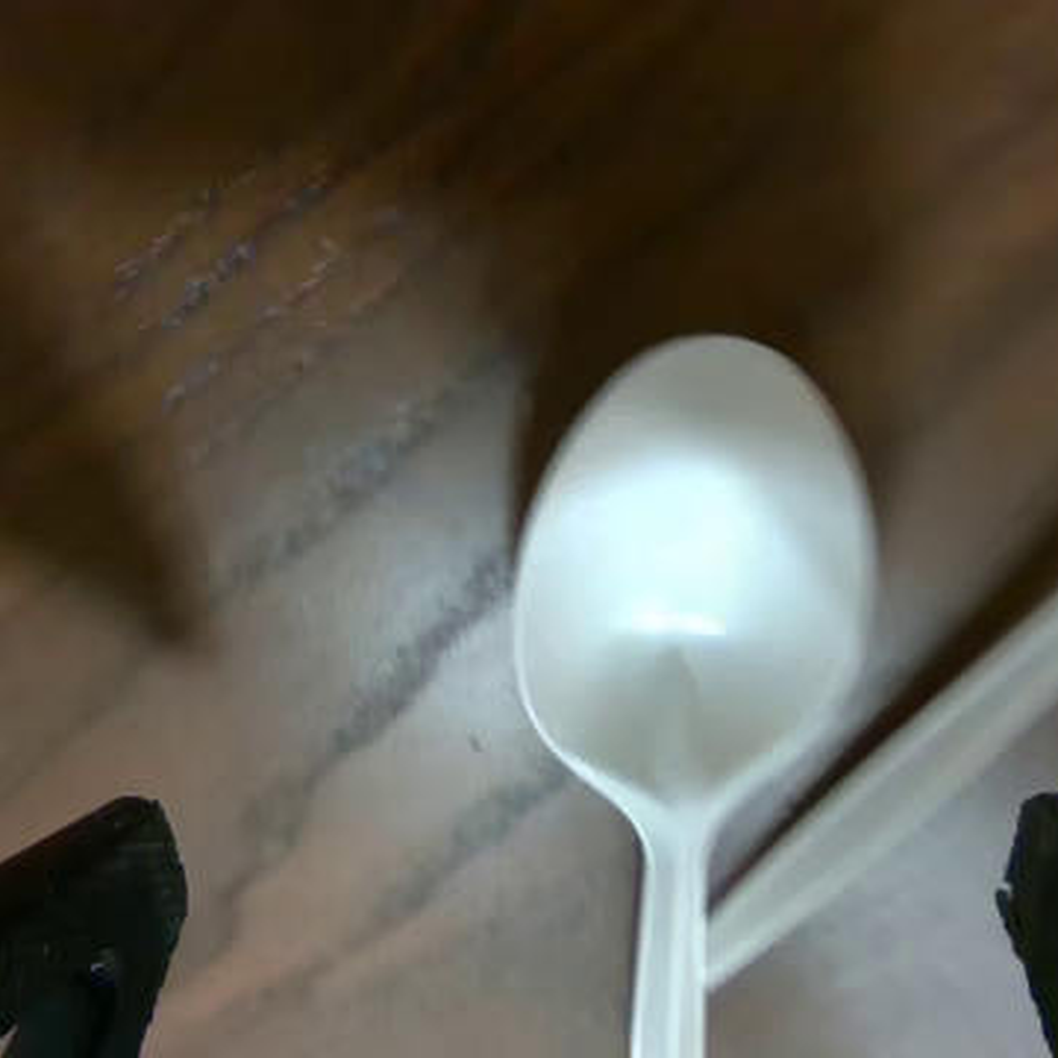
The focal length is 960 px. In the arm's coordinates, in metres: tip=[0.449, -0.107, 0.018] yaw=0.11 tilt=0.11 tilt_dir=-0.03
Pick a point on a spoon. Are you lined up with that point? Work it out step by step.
Spoon: pixel (692, 598)
Going straight down, the gripper lands at: (556, 740)
Offset right in the image ≈ 0.016 m
Offset up in the image ≈ 0.017 m
Image right, in the arm's axes = (cos(yaw), sin(yaw)) = (cos(0.11), sin(0.11)) = (0.994, 0.110)
Image up, in the arm's axes = (-sin(yaw), cos(yaw)) = (-0.110, 0.994)
Move = offset right * image right + offset up * image up = 0.016 * (0.994, 0.110) + 0.017 * (-0.110, 0.994) = (0.014, 0.019) m
Target = tip + move = (0.449, -0.107) + (0.014, 0.019) = (0.463, -0.088) m
Length of the move = sqrt(0.014^2 + 0.019^2) = 0.024 m
Lined up (within 0.02 m)? 0.024 >= 0.02, so no
